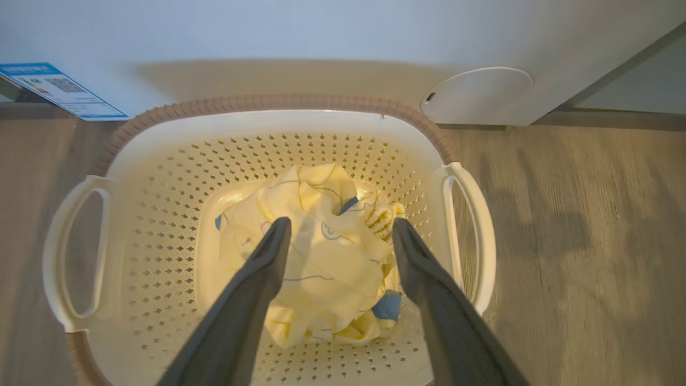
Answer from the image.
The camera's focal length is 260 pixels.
0.45 m: is the spot at pixel column 276, row 134 farther than that from the camera?
No.

I want the one farther from the camera, the big white washing machine located at column 268, row 31 or the small cream perforated plastic basket located at column 161, row 214.
small cream perforated plastic basket

what depth is the spot at pixel column 283, row 328 at
Answer in m. Number only.
0.233

What is the direct line distance between the big white washing machine located at column 268, row 31 and the small cream perforated plastic basket located at column 161, row 214 in m? Number only.
0.212

From where this photo was taken, how far away is the spot at pixel column 174, row 250 in m? Number only.
0.293

Would you say the spot at pixel column 514, row 318 or the spot at pixel column 124, row 369 is farther from the camera?
spot at pixel column 514, row 318

How far back from the lens is the spot at pixel column 60, row 26 in m? Number only.
0.195

